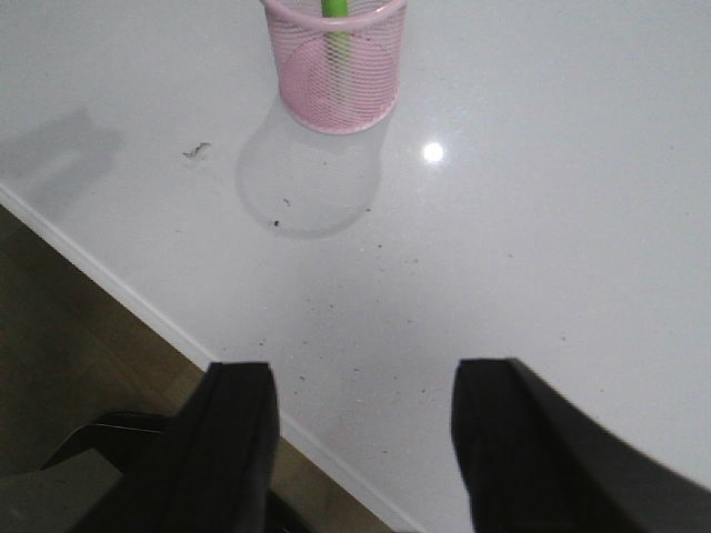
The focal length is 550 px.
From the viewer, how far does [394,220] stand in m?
0.341

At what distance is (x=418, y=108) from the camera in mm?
372

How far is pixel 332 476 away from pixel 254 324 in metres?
0.093

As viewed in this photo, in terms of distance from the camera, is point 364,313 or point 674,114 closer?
point 364,313

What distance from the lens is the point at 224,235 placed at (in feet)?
1.105

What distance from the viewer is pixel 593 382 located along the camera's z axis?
304mm

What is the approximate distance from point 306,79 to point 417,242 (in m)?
0.117

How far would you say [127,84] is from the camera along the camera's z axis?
1.244 ft

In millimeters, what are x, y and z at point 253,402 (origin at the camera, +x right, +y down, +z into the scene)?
(-17, 26, 94)

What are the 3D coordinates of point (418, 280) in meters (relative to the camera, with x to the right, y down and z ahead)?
(0.040, 0.016, 0.326)

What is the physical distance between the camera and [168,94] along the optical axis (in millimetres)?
376

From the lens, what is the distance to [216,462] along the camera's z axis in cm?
8.1

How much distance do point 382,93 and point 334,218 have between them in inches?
3.28

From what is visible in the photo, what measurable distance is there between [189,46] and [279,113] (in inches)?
3.46

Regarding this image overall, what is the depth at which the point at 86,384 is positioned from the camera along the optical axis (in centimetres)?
106.2

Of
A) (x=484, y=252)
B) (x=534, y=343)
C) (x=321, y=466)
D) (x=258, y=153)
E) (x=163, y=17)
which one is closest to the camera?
(x=321, y=466)

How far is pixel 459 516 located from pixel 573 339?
0.116 metres

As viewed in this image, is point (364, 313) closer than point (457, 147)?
Yes

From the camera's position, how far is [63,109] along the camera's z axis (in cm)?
37.1

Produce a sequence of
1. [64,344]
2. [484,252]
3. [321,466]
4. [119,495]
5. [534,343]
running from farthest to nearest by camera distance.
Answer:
[64,344] → [484,252] → [534,343] → [321,466] → [119,495]

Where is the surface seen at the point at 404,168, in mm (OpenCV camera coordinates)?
(34, -56, 355)

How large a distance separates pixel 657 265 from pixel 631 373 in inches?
2.73

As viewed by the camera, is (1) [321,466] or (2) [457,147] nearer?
(1) [321,466]
